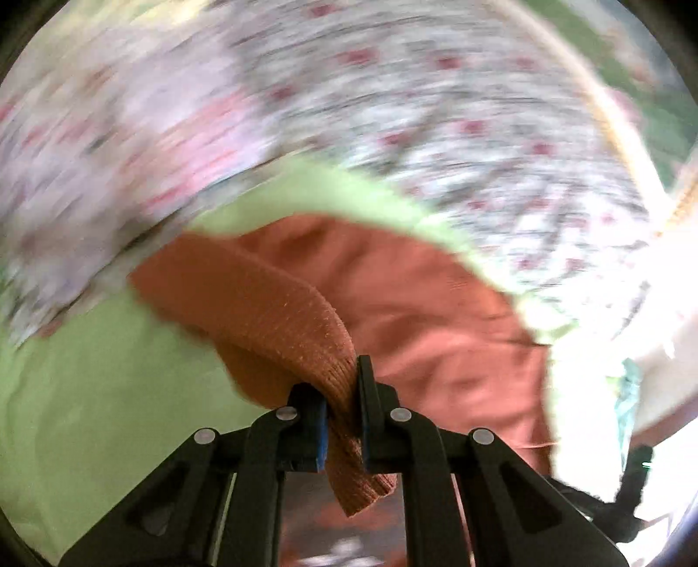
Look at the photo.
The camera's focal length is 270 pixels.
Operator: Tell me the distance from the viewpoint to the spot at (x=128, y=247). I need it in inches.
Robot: 8.6
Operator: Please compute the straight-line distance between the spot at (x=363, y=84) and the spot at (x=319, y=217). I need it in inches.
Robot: 7.1
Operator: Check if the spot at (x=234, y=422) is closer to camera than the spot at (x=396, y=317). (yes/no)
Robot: Yes
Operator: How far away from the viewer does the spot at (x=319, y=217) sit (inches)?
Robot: 12.9
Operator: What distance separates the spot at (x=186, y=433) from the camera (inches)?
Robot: 7.0
